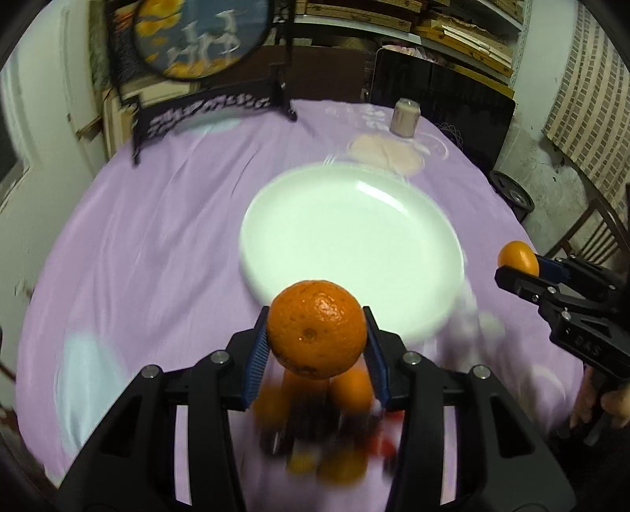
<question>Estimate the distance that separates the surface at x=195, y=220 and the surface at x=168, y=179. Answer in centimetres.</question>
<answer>13.1</answer>
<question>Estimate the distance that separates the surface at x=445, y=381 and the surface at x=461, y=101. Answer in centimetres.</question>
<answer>171.0</answer>
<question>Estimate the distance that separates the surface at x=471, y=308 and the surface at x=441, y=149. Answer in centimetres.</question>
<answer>41.8</answer>
